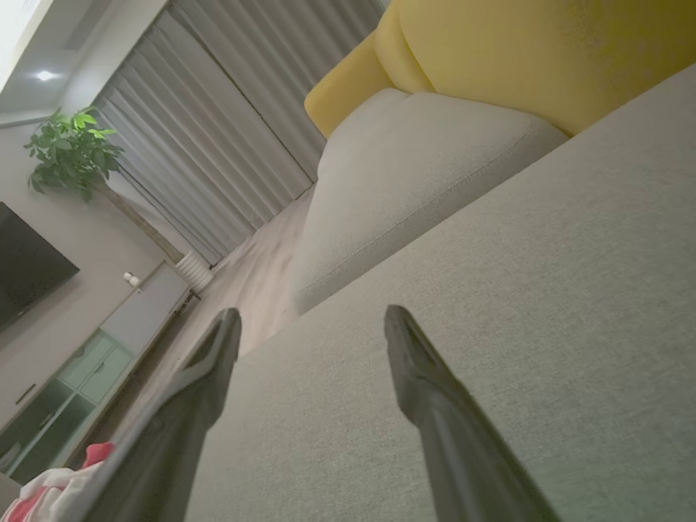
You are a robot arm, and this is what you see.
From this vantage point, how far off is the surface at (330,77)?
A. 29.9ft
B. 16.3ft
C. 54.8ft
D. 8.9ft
D
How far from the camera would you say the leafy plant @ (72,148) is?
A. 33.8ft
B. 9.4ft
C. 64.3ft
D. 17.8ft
B
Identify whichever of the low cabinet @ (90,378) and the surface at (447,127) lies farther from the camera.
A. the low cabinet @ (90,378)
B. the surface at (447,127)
A
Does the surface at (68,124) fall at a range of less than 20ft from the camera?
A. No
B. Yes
B
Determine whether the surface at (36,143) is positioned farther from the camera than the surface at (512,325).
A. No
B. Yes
B
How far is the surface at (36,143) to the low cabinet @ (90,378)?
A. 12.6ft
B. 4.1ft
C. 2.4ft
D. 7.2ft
D
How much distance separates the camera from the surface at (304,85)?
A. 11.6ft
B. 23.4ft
A
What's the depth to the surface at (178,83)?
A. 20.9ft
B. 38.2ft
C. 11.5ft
C
